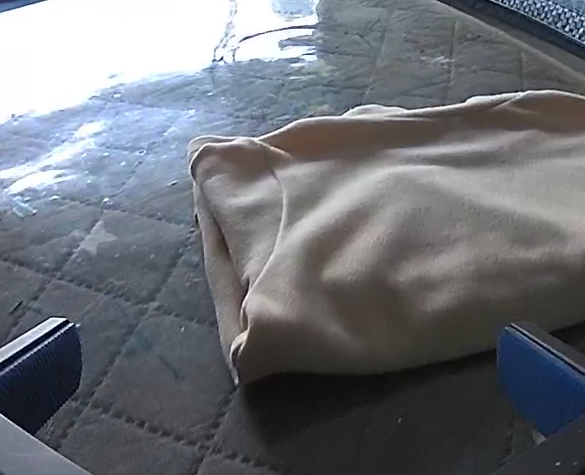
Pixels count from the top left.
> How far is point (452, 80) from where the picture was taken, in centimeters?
43.0 cm
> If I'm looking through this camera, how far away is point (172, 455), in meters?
0.222 m
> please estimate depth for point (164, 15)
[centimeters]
53.8 cm
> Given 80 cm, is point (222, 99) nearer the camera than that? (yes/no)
yes
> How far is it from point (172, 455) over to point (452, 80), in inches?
12.5 in
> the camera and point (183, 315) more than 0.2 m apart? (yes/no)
yes
